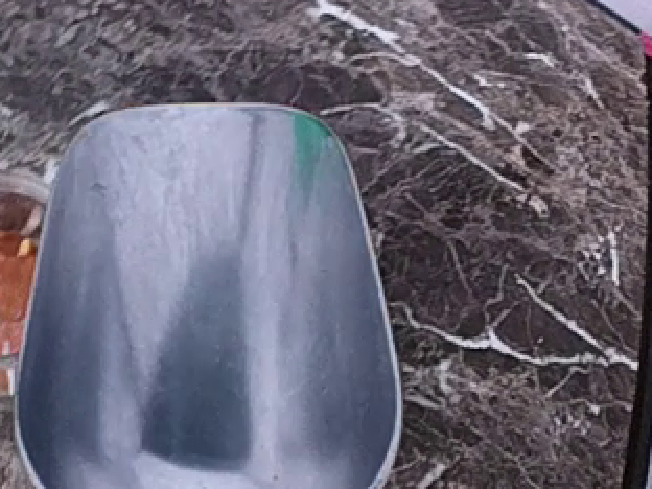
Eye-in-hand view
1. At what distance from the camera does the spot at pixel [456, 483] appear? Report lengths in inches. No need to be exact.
15
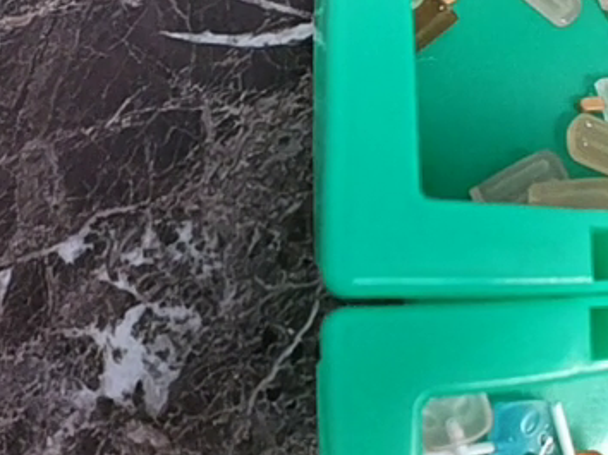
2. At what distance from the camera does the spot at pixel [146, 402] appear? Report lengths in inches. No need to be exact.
6
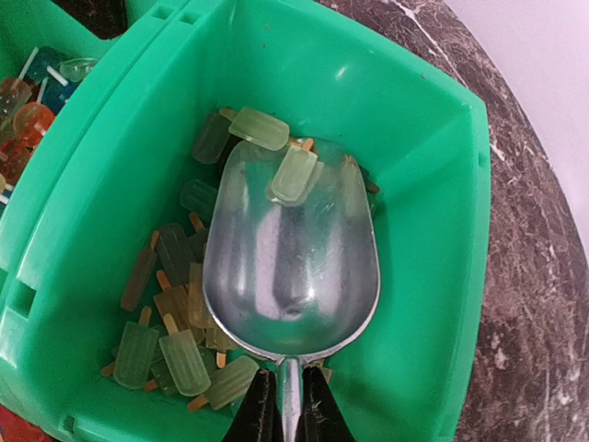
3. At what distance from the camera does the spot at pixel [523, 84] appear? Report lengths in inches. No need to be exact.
10
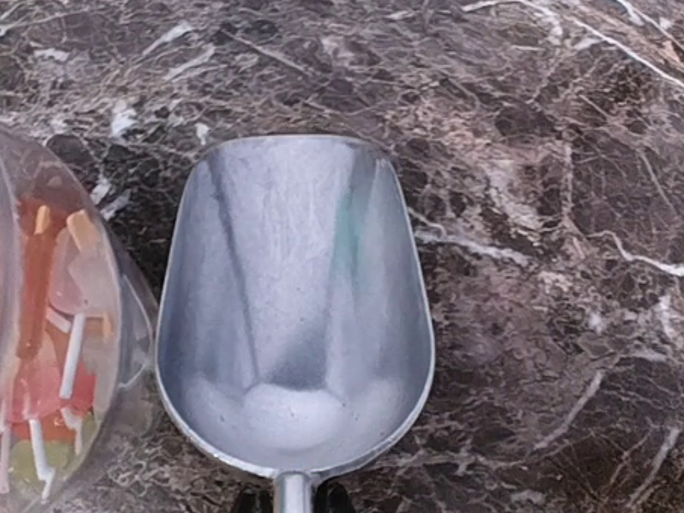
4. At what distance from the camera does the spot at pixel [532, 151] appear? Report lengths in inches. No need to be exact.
8
